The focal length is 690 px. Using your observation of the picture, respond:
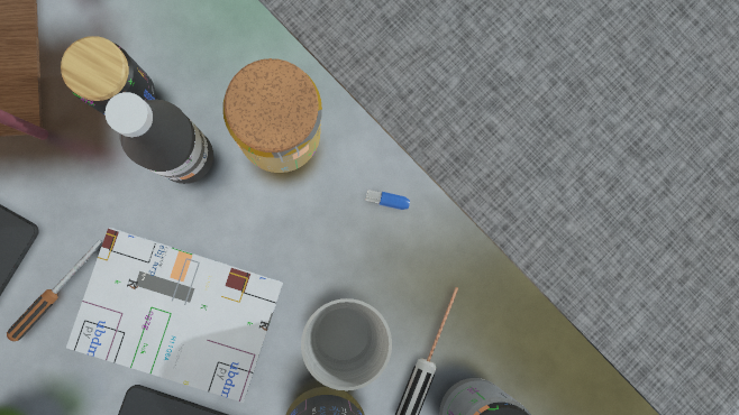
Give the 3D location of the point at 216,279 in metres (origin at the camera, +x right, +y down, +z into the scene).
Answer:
(-0.158, 0.074, 0.713)

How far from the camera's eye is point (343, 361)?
0.72 metres

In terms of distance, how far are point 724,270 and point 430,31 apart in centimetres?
87.5

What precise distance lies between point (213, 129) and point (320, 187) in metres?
0.13

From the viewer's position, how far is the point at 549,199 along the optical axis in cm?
159.1

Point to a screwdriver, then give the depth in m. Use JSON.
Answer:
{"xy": [45, 300], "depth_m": 0.695}

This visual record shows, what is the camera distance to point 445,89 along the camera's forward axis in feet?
5.20

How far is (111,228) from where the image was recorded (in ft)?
2.33

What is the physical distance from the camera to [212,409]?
0.71 meters

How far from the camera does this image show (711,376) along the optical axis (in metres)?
1.60

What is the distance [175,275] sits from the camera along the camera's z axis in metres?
0.71

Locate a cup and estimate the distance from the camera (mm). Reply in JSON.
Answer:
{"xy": [346, 344], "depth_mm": 728}

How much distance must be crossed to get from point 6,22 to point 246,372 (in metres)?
0.44

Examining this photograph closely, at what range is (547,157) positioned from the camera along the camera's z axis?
5.237ft

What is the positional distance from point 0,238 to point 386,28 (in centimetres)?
106.9

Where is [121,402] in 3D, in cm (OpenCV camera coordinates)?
(-25.4, 20.0, 71.0)
